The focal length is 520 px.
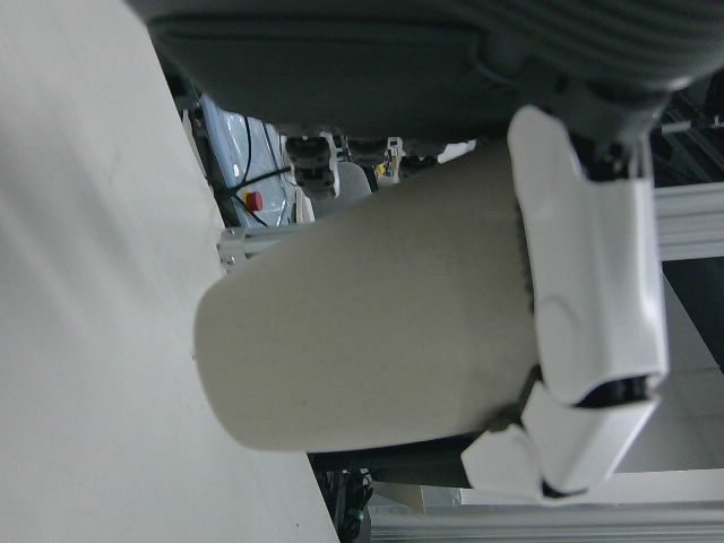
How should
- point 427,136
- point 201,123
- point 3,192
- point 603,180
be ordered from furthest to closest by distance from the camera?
point 201,123 > point 3,192 > point 427,136 > point 603,180

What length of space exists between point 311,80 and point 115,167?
321mm

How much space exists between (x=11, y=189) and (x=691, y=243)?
0.510 metres

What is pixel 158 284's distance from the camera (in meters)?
0.401

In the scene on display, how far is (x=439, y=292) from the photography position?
0.344 ft

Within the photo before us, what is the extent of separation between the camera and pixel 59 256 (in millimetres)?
297

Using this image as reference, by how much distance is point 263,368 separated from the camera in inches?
4.79

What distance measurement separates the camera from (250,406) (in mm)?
124

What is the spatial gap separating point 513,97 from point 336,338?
0.059m

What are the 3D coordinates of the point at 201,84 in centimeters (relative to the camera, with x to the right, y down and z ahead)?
(-2.7, -3.1, 8.6)

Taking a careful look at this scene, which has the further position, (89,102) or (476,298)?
(89,102)

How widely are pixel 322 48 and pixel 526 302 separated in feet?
0.195

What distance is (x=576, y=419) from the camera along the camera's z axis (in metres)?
0.083

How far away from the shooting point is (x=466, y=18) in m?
0.065

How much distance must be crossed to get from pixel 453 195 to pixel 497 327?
29 mm

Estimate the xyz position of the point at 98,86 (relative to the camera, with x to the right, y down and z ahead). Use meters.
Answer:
(-0.176, -0.122, 0.347)

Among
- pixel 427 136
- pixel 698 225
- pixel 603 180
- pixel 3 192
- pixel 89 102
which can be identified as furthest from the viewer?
pixel 698 225

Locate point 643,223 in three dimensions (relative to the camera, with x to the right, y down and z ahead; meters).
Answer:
(0.039, -0.006, 0.073)

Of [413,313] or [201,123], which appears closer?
[413,313]

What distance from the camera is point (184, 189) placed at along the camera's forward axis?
0.456 m

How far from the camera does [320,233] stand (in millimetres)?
123

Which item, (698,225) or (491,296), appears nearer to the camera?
(491,296)

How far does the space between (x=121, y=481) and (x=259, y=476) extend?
26.0cm
